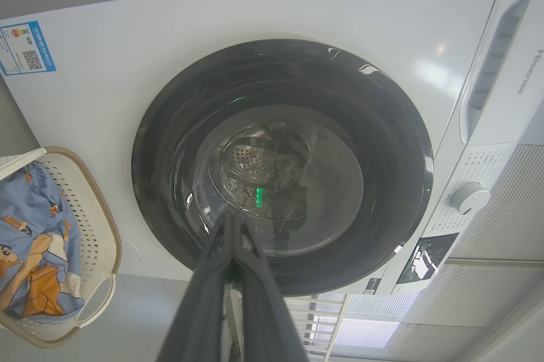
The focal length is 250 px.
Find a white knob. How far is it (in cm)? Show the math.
Pixel: (469, 198)
Opposite edges: (457, 210), (482, 185)
Size in pixels = √((482 − 457)² + (210 − 185)²) = 35 px
Actual size ≈ 5.1 cm
Depth = focal length × actual size / size in pixels = 250 × 5.1 / 35 = 36.4 cm
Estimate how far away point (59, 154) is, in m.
0.383
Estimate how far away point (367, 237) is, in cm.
43.0
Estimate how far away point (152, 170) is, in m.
0.395
